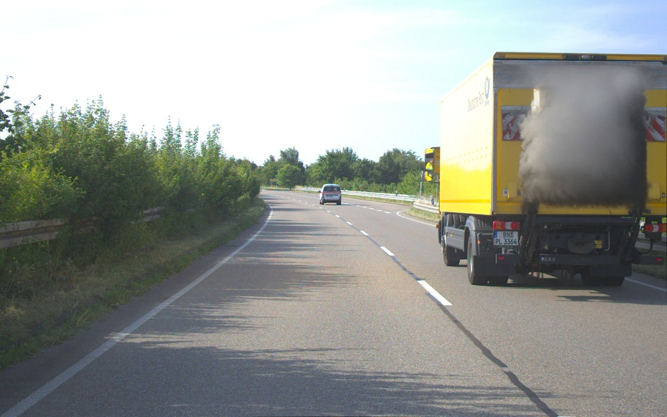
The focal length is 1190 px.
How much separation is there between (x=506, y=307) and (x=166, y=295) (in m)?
4.77

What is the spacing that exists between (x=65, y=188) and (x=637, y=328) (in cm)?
794

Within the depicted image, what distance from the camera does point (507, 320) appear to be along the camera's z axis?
14095mm

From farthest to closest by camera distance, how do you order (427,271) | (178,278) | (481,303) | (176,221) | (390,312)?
(176,221) → (427,271) → (178,278) → (481,303) → (390,312)

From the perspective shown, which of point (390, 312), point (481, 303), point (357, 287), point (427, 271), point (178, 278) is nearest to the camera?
point (390, 312)

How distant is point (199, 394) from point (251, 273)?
40.8 ft

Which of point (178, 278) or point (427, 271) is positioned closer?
point (178, 278)

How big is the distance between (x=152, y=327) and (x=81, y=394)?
419 cm

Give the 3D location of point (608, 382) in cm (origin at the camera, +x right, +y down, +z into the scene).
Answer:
(225, 143, 965)

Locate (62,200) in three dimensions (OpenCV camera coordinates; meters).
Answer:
(-3.60, -0.05, 15.93)

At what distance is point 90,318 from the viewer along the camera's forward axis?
42.2 feet

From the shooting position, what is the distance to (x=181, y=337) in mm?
12189

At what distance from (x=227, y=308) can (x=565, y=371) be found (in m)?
5.99

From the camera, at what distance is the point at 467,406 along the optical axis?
842 cm

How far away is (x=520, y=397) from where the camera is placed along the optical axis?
8.89 m

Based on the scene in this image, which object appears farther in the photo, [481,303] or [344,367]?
[481,303]

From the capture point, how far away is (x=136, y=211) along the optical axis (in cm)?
1948

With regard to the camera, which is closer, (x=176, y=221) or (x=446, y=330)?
(x=446, y=330)

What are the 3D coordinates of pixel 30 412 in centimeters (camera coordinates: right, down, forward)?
(-204, 140, 808)

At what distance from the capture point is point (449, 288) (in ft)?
60.8

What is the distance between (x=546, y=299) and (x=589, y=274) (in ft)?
3.28

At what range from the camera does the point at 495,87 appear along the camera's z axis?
17.2 meters

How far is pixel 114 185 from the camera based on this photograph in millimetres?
18258
